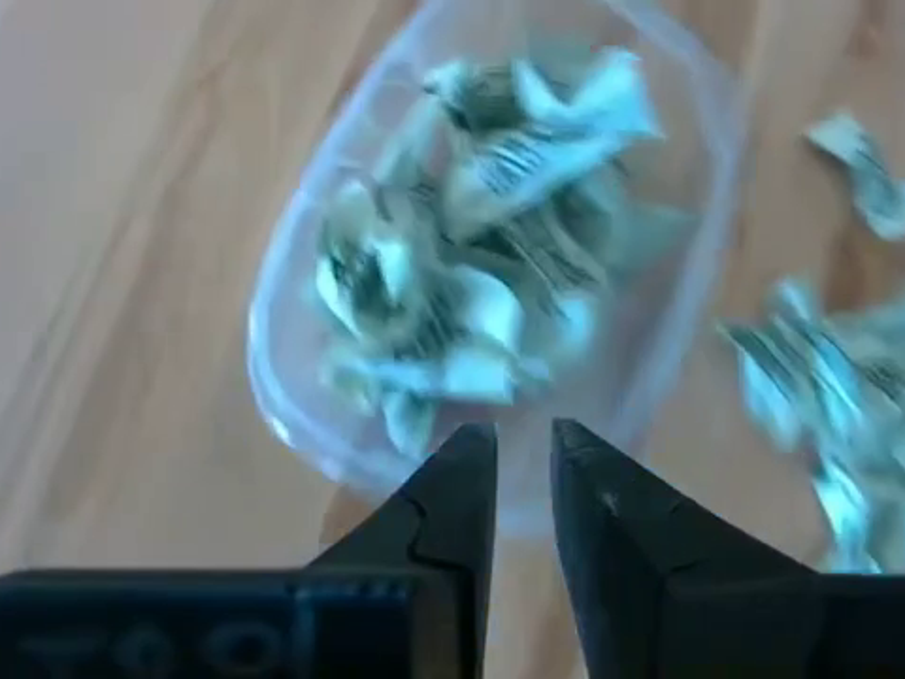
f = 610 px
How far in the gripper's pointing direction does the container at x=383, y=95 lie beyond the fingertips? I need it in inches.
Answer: 4
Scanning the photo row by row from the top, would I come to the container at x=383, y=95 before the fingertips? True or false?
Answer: true
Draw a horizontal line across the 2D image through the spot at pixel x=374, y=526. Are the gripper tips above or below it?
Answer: above
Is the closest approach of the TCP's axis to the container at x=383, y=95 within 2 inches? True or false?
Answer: false
